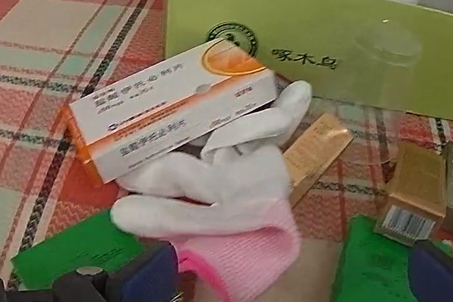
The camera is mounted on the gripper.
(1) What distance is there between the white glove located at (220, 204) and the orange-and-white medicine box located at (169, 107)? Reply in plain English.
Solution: The distance of the white glove from the orange-and-white medicine box located at (169, 107) is about 2.6 in.
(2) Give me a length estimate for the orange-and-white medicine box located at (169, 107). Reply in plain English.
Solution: In the real world, the longest dimension of the orange-and-white medicine box located at (169, 107) is about 4.5 in.
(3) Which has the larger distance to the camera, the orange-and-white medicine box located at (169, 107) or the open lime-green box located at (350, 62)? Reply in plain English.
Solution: Of the orange-and-white medicine box located at (169, 107) and the open lime-green box located at (350, 62), the one with the larger depth is the open lime-green box.
